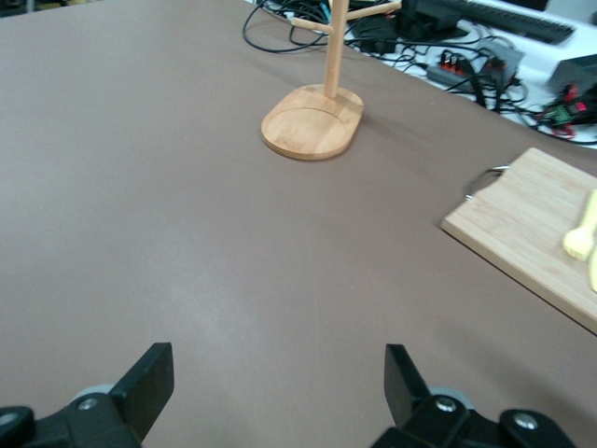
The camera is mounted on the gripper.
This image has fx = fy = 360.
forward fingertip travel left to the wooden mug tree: 40.9 cm.
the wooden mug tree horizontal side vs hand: Right.
